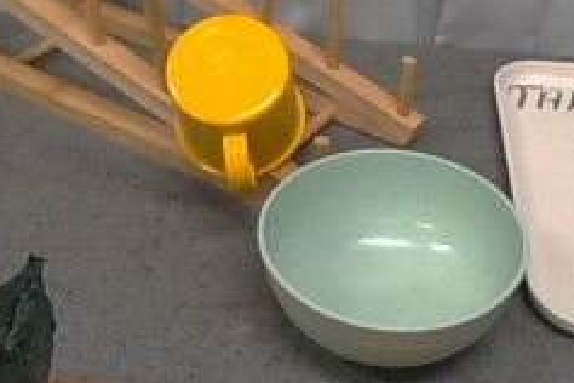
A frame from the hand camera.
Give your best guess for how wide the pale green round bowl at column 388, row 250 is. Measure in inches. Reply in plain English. The width across the pale green round bowl at column 388, row 250 works out to 5.2 inches.
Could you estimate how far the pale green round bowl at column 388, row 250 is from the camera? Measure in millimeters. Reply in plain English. Looking through the camera, the pale green round bowl at column 388, row 250 is about 543 millimeters away.
